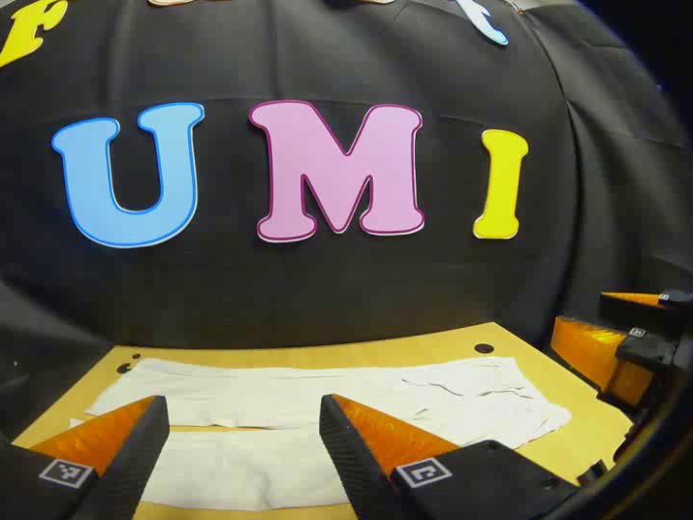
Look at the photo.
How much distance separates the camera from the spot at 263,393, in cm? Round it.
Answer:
54 cm from the camera.
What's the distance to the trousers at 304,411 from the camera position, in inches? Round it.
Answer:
20 in or so.
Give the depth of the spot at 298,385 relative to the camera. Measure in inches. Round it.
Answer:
22 in from the camera.
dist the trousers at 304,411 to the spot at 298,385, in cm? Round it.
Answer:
Straight line: 8 cm.
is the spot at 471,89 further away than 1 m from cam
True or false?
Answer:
false
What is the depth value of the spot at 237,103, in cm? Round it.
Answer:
It's about 50 cm away.
